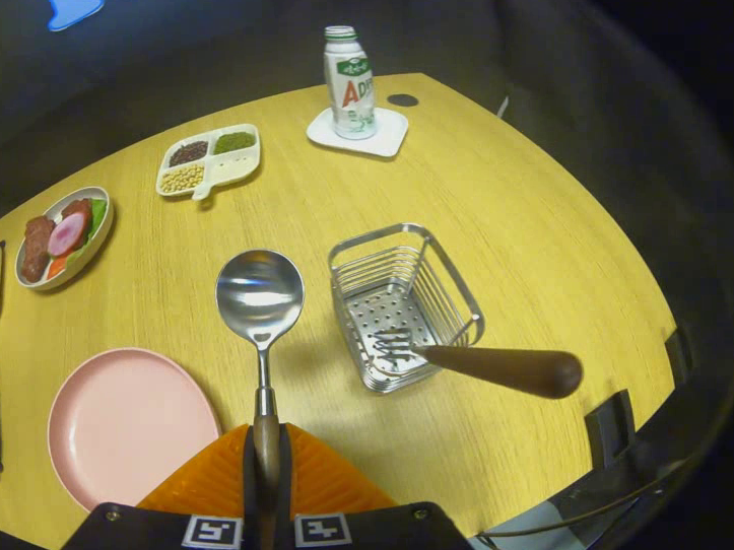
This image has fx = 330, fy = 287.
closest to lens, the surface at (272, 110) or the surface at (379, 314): the surface at (379, 314)
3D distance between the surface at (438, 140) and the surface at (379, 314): 32.3 centimetres
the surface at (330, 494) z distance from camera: 8.1 centimetres
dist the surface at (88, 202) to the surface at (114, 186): 5.9 centimetres
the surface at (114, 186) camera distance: 39.4 centimetres
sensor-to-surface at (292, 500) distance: 7.5 centimetres
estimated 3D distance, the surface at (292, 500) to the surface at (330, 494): 1.2 centimetres
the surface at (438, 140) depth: 44.7 centimetres
